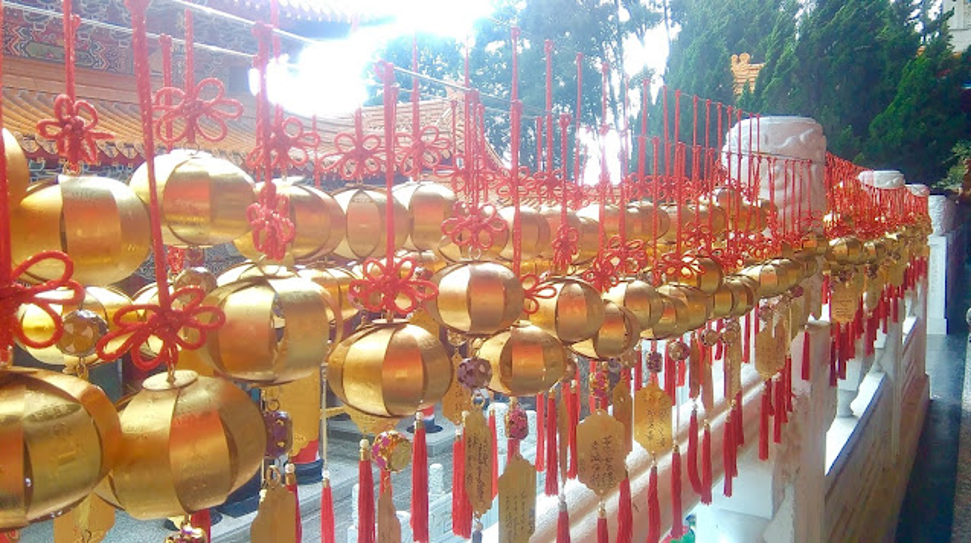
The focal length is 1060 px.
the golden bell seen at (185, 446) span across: 8.9 centimetres
